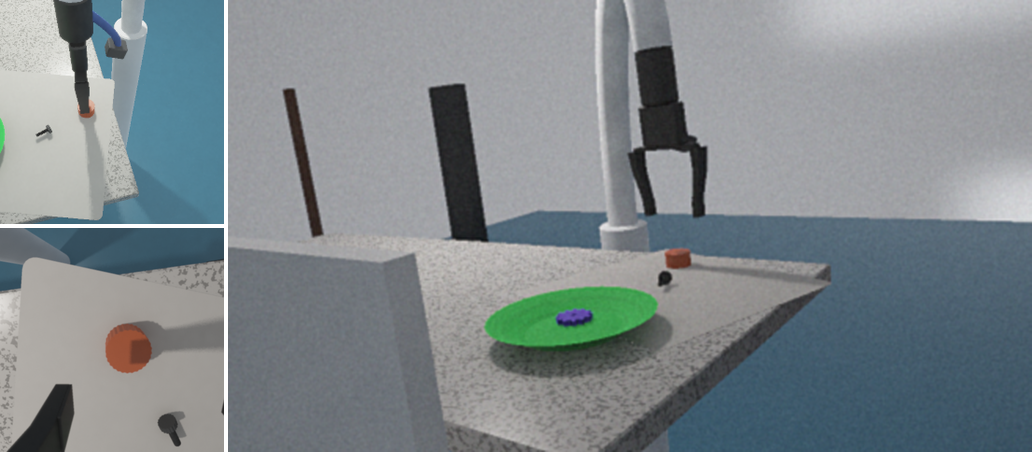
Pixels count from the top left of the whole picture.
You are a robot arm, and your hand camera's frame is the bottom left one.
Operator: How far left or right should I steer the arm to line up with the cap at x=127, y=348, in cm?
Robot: 0.7 cm left
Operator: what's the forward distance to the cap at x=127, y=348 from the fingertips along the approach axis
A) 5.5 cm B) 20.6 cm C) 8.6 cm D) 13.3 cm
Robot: A) 5.5 cm
